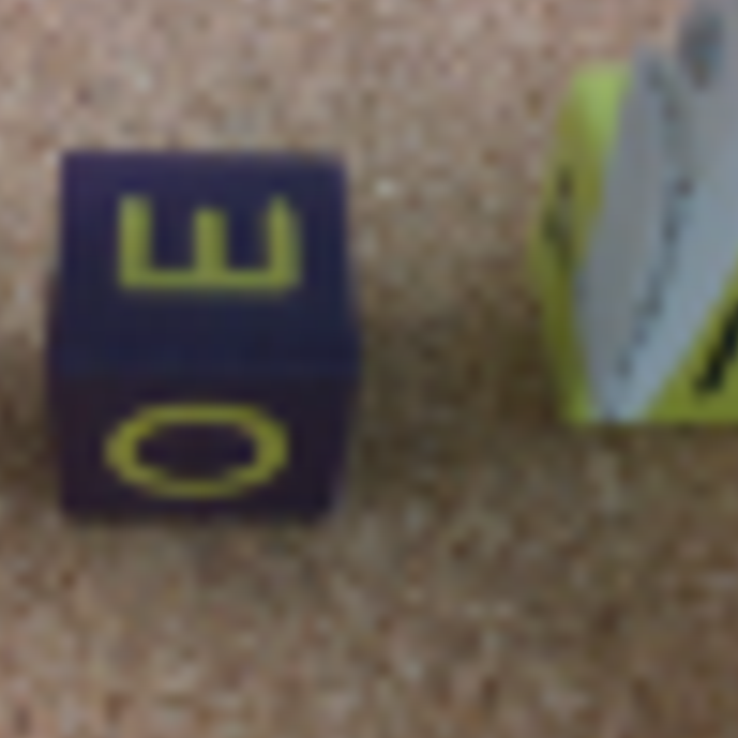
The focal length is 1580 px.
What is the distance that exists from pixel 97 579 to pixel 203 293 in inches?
1.56

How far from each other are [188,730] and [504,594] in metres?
0.043

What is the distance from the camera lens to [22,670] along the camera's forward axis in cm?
18.5

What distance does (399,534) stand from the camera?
0.202 m

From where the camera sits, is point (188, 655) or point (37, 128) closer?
point (188, 655)

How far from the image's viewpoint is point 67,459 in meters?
0.187

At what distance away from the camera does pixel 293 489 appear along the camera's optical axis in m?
0.195

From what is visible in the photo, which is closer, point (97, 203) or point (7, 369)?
point (97, 203)

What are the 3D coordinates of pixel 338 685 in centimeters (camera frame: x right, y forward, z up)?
(-0.4, 18.8, -3.7)

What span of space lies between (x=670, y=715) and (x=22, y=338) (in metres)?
0.097

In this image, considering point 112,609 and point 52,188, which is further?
point 52,188

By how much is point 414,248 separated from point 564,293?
2.9 cm

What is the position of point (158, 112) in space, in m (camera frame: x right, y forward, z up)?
(-0.033, 0.245, 0.040)

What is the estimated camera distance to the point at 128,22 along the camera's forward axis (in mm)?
257

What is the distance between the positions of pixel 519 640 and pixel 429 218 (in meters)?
0.070

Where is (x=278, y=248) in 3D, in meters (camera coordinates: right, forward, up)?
(-0.011, 0.186, 0.014)

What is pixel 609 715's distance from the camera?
7.49 inches

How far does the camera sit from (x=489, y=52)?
0.262m

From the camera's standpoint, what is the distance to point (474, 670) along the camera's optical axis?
192 millimetres

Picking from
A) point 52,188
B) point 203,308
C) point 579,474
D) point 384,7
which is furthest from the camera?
point 384,7

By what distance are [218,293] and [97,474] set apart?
2.8cm

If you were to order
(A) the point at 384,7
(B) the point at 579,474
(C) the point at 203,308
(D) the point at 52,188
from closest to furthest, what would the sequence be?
1. (C) the point at 203,308
2. (B) the point at 579,474
3. (D) the point at 52,188
4. (A) the point at 384,7

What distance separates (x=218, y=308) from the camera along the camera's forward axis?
18.0cm
